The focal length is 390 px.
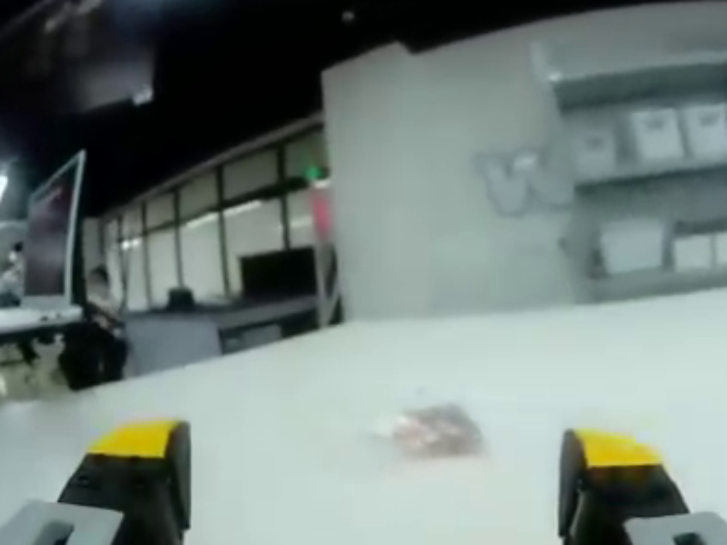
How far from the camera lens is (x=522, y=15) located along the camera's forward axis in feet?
7.52

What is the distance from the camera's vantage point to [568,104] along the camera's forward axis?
6.807 feet

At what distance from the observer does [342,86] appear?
2.99 m

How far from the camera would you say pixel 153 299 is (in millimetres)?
4996

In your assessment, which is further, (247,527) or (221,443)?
(221,443)

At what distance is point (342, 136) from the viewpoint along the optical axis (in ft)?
9.89

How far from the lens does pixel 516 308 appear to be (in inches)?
101.53

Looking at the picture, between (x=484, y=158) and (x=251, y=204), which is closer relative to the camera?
(x=484, y=158)

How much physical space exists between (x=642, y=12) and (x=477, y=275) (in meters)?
2.48

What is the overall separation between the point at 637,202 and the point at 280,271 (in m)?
2.66

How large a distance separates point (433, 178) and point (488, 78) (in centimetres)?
88.2

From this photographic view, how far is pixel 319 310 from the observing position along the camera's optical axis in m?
2.88

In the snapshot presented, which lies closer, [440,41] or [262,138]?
[440,41]

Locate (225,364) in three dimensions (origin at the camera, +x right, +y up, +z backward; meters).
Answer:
(-0.277, -0.187, -0.742)

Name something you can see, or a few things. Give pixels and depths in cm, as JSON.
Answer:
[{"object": "bag", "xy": [433, 430], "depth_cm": 30.0}]

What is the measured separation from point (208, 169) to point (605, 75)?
4259 mm

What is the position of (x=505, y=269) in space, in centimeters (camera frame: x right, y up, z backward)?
(98.5, 1.2, -261.0)

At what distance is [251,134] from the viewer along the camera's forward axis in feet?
13.00
